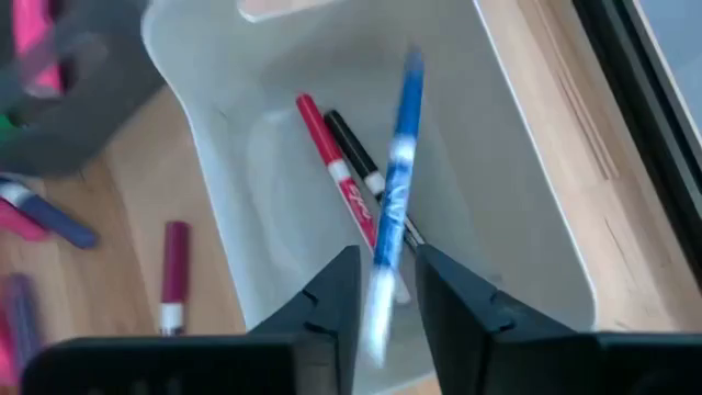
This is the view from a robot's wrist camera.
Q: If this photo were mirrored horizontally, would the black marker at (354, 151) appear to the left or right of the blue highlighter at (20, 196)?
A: left
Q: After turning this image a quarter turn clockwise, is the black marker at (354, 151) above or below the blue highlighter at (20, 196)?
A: below
